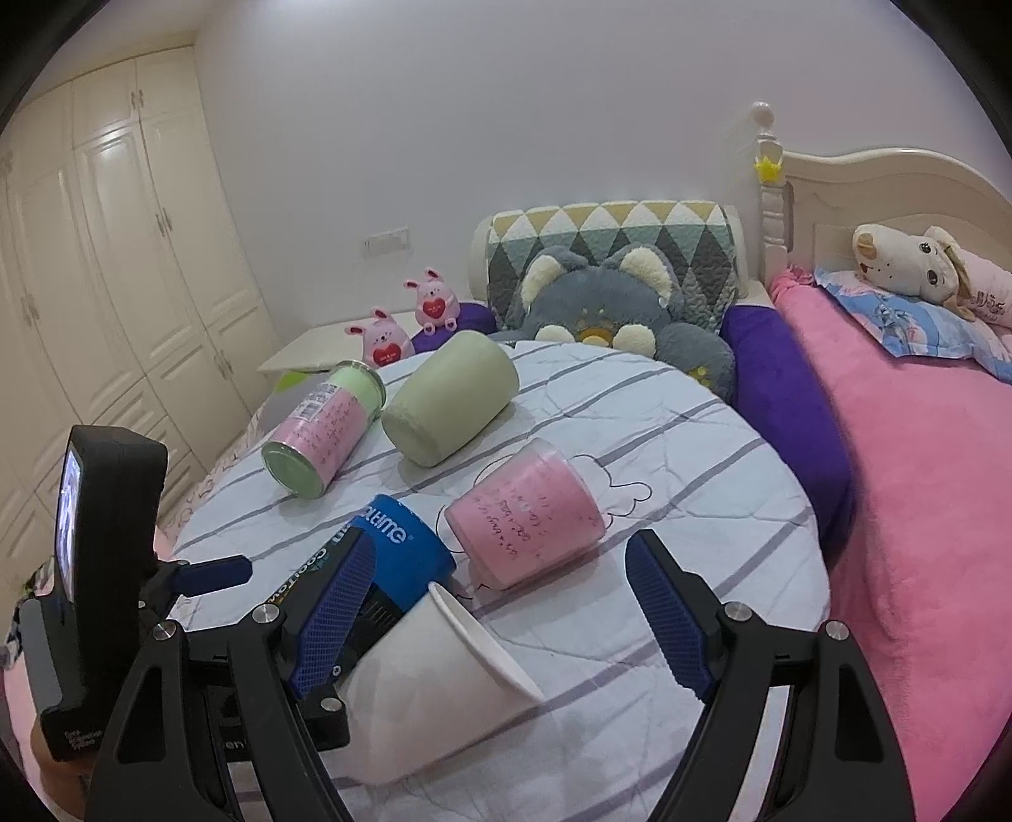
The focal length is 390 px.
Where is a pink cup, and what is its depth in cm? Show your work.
Pixel: (532, 515)
Endpoints: (465, 550), (582, 480)
Apparent span = √((582 − 465)² + (550 − 480)²) = 136 px
Physical span ≈ 6.6 cm
Distance = focal length × physical span / apparent span = 390 × 6.6 / 136 = 18.9 cm
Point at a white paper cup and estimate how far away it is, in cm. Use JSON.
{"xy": [437, 683], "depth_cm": 11.7}
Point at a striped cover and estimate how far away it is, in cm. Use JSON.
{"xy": [669, 460], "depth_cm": 25.0}
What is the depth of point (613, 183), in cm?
86.8
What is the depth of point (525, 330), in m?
0.882
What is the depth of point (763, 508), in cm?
19.8
